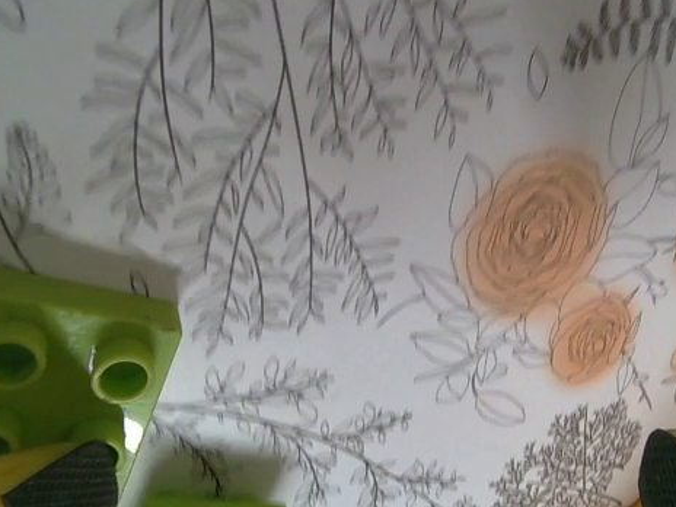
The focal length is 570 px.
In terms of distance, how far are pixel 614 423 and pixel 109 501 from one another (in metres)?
0.14

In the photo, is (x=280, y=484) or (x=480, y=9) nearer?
(x=480, y=9)

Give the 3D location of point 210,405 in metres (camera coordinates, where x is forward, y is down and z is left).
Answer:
(0.115, 0.031, 0.026)

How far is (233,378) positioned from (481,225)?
6.0 centimetres

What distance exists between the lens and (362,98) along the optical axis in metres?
0.10

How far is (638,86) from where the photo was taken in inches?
4.69

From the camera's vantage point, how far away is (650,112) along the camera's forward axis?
4.84 inches

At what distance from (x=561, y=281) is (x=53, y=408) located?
0.11 m

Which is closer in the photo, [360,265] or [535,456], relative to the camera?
[360,265]

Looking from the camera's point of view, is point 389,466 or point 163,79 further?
point 389,466

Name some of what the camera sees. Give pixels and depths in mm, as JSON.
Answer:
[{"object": "lime brick", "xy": [51, 364], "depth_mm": 92}]

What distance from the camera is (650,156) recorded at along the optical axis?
128 mm

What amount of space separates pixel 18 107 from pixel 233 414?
0.228 feet

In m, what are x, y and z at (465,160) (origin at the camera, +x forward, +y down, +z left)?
(0.112, -0.018, -0.025)

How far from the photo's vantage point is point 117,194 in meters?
0.09

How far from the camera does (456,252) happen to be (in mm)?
120

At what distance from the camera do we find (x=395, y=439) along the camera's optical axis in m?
0.14

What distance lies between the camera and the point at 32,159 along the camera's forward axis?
0.09 metres
